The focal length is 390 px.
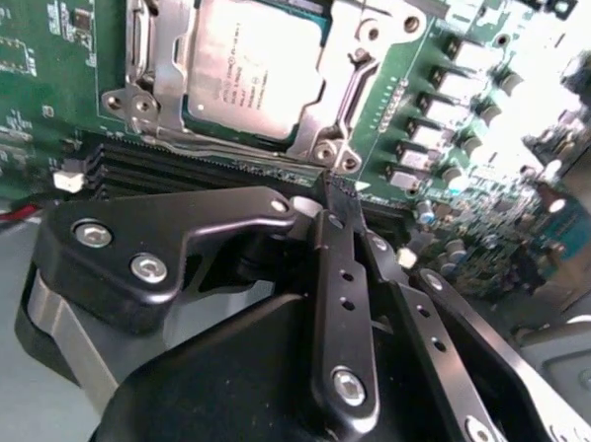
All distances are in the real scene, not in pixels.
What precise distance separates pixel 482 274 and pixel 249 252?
0.148 metres

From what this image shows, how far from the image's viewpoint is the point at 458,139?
0.507 feet

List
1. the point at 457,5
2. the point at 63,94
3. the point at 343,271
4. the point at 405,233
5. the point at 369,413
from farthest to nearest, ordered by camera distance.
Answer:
1. the point at 405,233
2. the point at 63,94
3. the point at 457,5
4. the point at 343,271
5. the point at 369,413

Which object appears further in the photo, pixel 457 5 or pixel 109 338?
pixel 457 5

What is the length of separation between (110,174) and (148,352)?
0.375ft

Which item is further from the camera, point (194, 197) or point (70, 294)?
point (194, 197)

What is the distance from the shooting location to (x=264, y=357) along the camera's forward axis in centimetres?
7.1

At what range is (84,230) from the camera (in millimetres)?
77

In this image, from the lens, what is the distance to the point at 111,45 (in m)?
0.134

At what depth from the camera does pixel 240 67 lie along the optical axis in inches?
5.12

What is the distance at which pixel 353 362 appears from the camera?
0.229 feet

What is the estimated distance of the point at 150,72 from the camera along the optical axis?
0.135 m

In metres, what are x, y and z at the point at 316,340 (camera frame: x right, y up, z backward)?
(0.004, -0.022, -0.072)

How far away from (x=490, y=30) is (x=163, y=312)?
5.22 inches

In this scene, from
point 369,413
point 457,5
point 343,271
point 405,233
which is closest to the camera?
point 369,413

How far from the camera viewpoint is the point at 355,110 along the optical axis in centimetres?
14.2

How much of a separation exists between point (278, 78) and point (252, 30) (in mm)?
17

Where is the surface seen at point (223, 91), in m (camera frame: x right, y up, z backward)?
(-0.025, 0.045, -0.135)

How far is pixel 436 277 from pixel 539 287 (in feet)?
0.289

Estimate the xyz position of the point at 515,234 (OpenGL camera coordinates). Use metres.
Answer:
(0.107, -0.006, -0.187)

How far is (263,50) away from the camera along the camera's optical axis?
0.127 meters

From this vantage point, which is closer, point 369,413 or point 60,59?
point 369,413
